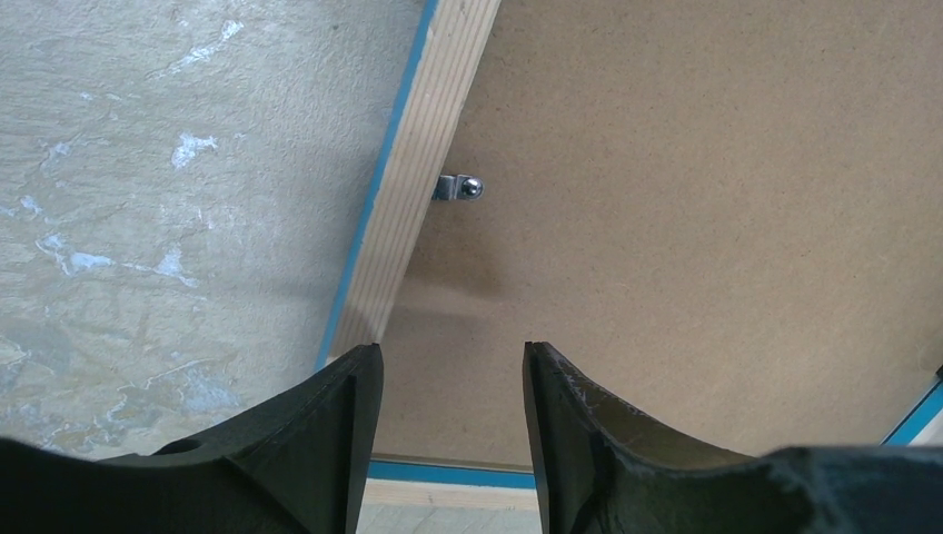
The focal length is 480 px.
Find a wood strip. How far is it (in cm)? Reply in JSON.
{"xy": [404, 195], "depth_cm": 14.8}
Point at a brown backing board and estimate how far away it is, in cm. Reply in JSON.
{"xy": [698, 236], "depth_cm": 18.1}
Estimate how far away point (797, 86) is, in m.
0.16
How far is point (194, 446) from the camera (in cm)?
6.9
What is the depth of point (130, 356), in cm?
15.6
